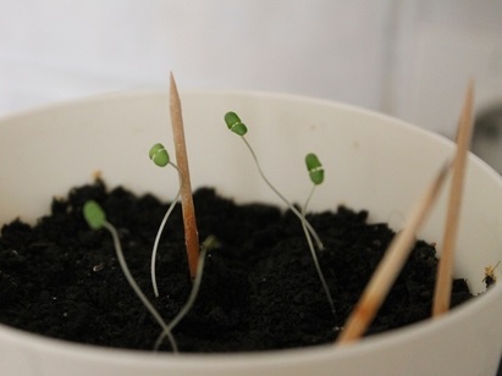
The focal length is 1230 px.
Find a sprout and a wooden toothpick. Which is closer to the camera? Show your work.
Sprout: at (313, 175), depth ≈ 26.3 cm
Wooden toothpick: at (454, 209), depth ≈ 21.3 cm
Depths: 21.3 < 26.3
Closer to the camera: wooden toothpick
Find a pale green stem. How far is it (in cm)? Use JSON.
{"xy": [160, 232], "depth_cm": 26.9}
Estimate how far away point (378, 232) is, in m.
0.298
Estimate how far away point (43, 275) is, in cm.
28.2
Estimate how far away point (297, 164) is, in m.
0.310
